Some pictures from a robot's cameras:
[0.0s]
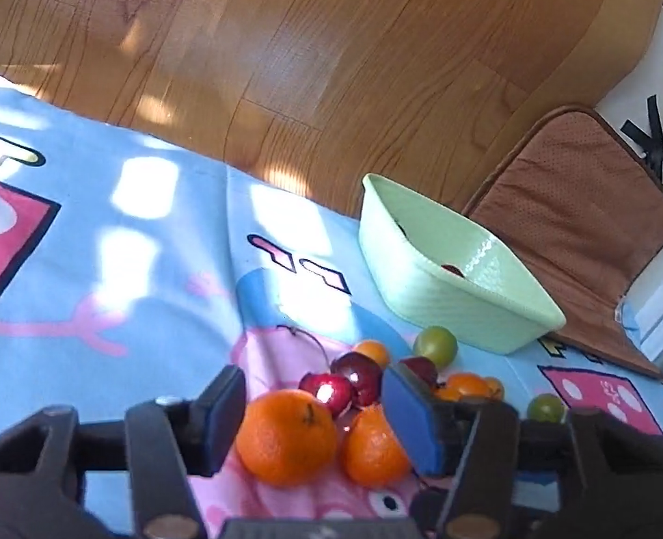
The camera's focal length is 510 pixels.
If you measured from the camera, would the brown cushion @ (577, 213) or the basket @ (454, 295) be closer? The basket.
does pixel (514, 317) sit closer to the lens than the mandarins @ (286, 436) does No.
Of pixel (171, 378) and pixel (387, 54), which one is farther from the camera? Pixel (387, 54).
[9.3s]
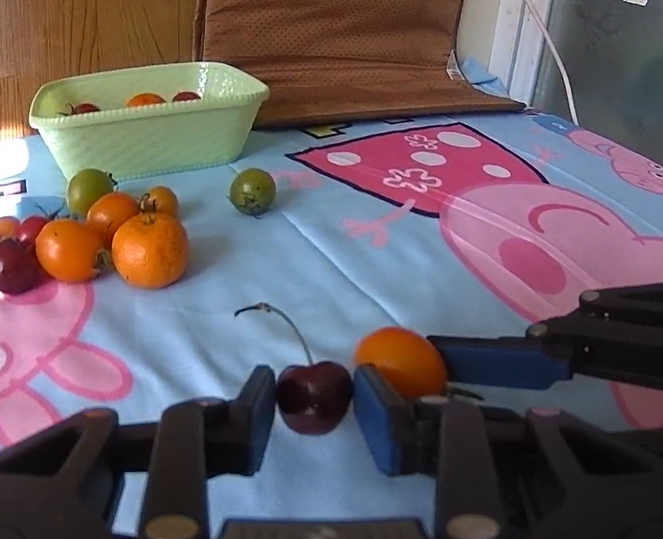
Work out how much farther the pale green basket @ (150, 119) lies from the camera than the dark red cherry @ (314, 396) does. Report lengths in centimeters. 16.4 centimeters.
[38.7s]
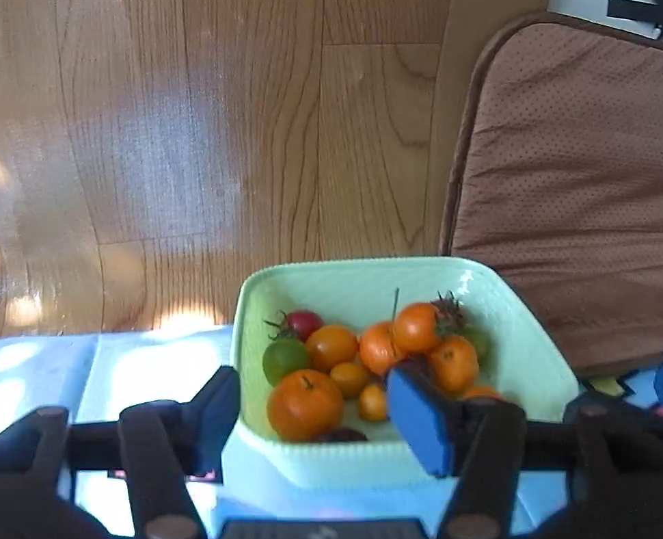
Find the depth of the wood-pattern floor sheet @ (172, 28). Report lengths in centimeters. 28.9 centimeters.
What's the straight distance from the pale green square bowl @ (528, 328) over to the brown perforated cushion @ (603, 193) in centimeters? 21.9 centimeters.
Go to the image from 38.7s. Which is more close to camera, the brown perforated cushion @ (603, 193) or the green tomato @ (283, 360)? The green tomato.
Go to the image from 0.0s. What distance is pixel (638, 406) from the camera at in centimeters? 47.7 centimeters.
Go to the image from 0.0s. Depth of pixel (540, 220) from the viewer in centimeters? 59.2 centimeters.
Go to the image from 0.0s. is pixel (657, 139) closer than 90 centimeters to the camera Yes.
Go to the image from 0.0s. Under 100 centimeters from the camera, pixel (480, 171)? Yes.
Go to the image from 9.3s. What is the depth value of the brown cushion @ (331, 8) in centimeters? 53.9 centimeters.
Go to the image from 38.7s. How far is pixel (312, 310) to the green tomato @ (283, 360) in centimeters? 7.1 centimeters.
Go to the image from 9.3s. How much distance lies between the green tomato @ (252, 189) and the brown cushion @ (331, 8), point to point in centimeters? 36.5 centimeters.
